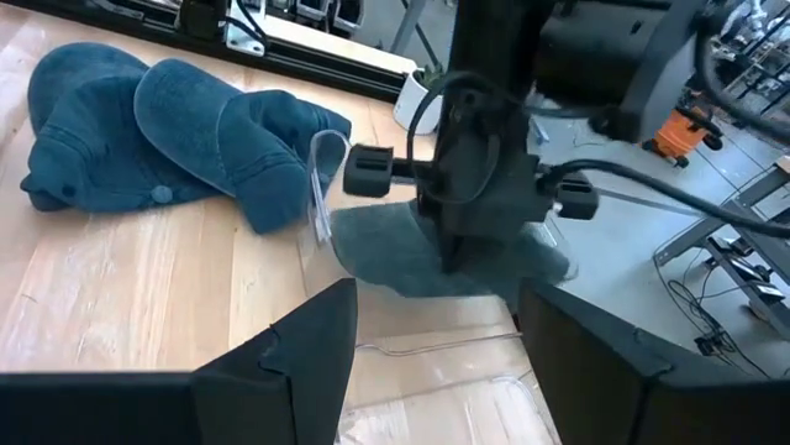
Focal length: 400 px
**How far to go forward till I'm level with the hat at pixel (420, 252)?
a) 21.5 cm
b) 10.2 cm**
a) 21.5 cm

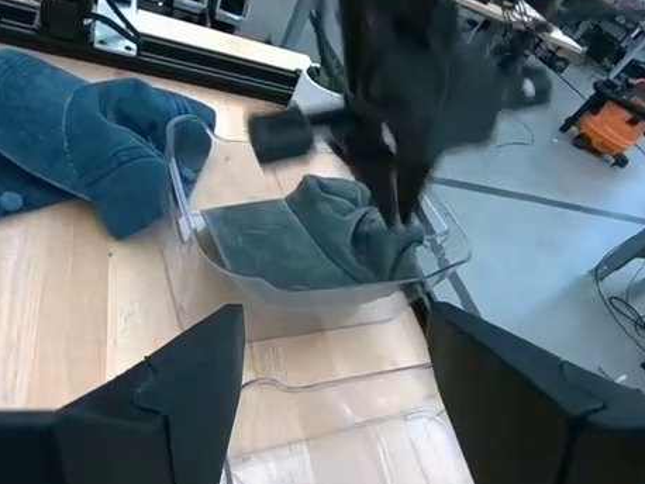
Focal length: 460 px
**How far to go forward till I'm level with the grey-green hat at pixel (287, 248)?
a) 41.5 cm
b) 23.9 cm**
b) 23.9 cm

